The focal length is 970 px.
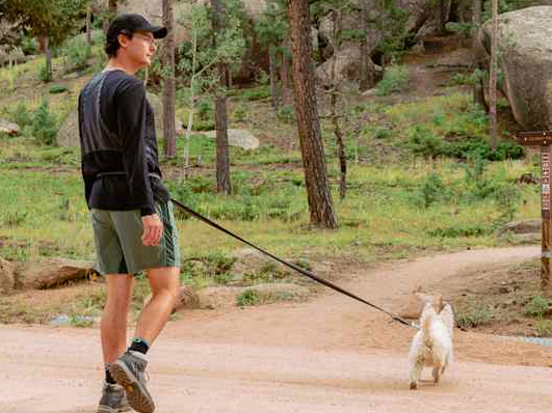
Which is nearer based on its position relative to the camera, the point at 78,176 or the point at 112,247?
the point at 112,247

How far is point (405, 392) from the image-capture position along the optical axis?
22.4 feet

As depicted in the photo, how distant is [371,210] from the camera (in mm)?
23222

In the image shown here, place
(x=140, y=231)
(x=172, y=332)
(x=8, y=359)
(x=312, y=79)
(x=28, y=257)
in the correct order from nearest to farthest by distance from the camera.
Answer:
(x=140, y=231) → (x=8, y=359) → (x=172, y=332) → (x=28, y=257) → (x=312, y=79)

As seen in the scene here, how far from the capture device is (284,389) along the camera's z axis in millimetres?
6855

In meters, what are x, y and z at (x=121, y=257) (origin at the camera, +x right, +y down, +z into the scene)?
(-0.88, 0.29, 5.62)

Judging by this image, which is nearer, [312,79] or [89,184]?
[89,184]

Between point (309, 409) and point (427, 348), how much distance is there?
4.31ft

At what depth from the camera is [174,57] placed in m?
30.9

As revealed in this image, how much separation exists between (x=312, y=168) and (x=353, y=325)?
9480mm

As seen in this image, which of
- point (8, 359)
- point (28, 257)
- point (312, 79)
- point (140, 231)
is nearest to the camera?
point (140, 231)

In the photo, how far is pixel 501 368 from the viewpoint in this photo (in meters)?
8.08

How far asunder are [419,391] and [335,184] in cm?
2328

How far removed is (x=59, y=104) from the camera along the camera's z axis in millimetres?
46046

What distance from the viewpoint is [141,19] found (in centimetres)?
557

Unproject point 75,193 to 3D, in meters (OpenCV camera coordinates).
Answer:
(-5.58, -0.38, 27.34)

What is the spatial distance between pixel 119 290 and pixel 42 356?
319cm

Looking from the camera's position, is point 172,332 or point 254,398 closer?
point 254,398

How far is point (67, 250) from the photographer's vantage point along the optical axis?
52.8 feet

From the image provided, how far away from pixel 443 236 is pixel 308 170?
3.07 m

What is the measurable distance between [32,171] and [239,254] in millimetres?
18899

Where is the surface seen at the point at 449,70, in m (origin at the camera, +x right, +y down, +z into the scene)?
(9.00, -7.08, 49.36)

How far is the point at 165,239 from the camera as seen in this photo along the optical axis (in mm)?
5577
